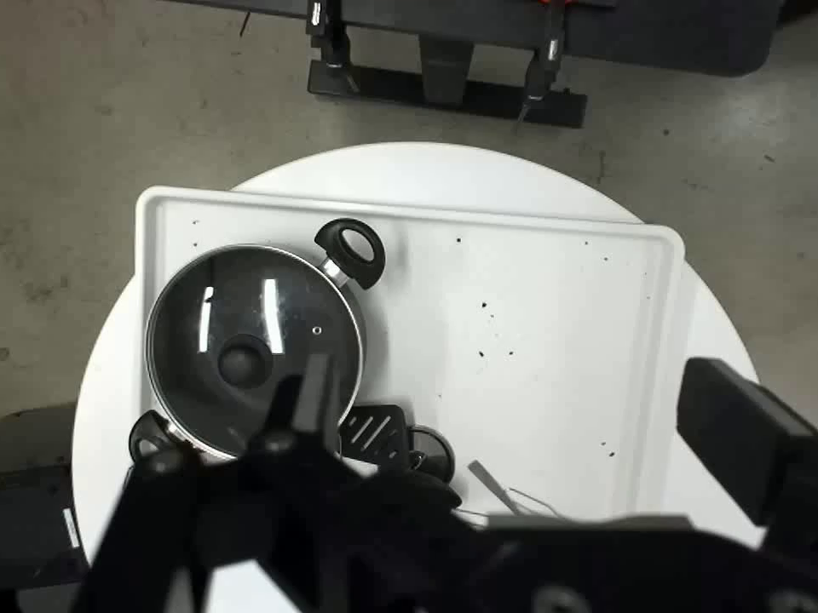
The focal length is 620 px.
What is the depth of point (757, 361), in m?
1.492
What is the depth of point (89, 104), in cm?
157.9
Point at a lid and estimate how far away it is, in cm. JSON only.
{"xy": [249, 309], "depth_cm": 76.6}
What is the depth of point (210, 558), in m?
0.112
